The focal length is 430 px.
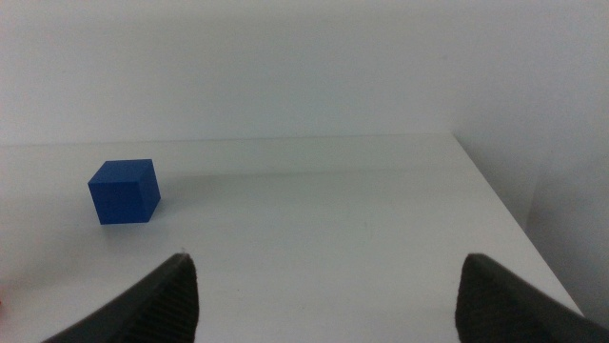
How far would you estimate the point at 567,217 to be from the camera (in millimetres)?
596

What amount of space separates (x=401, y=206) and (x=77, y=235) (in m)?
0.341

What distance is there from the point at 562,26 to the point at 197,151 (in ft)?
1.716

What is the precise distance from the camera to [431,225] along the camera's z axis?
43.8cm

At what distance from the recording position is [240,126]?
639mm

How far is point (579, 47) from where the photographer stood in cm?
57.3

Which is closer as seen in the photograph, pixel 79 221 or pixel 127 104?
pixel 79 221

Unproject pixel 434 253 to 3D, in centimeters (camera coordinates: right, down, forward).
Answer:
(12.5, 7.4, 39.7)

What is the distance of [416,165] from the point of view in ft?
1.828

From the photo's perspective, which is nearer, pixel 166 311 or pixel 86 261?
pixel 166 311

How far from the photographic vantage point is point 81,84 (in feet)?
1.997

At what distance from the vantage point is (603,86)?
52.9 cm

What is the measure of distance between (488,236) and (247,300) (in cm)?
23.9

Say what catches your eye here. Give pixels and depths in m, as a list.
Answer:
- blue cube (125, 191): 0.438 m

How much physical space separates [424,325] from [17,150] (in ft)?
2.027

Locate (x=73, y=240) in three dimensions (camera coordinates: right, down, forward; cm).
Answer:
(-22.5, 6.7, 43.4)

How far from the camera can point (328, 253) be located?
402 millimetres

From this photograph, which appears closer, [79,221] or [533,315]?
[533,315]
